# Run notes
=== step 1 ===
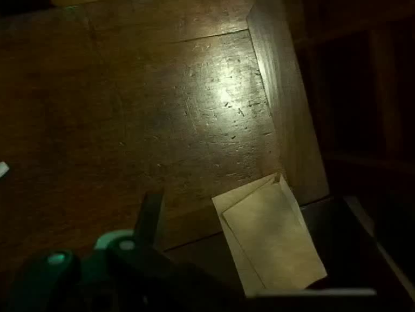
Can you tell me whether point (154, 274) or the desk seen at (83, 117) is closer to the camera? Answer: point (154, 274)
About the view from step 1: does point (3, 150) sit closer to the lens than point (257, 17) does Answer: Yes.
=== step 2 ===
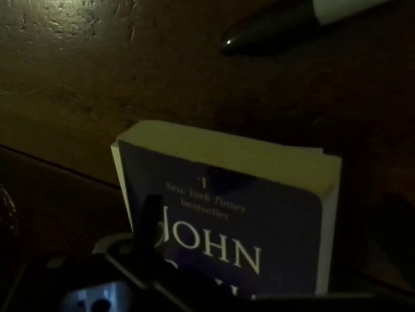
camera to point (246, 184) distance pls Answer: Depth: 16.3 cm.
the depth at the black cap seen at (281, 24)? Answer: Depth: 17.4 cm.
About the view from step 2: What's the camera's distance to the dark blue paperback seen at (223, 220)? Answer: I'd estimate 17.9 cm.
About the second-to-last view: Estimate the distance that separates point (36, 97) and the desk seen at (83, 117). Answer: I get 5.9 cm.
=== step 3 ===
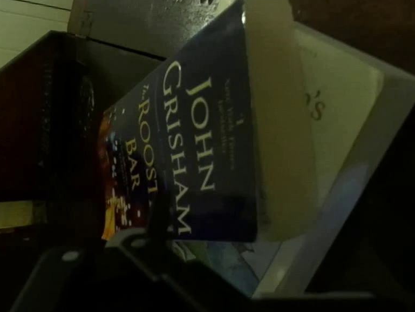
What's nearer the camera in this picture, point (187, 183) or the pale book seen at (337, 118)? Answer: The pale book seen at (337, 118) is closest.
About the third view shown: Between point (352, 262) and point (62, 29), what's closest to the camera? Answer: That's point (352, 262).
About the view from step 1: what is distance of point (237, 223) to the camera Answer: Roughly 52.8 cm.
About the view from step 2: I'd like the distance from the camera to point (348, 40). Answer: The camera is 17.4 cm from point (348, 40).
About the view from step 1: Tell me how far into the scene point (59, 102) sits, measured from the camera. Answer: Somewhere near 48.2 cm.
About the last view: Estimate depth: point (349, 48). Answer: About 17.4 cm from the camera.
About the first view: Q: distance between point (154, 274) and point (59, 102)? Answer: My estimate is 43.1 cm.
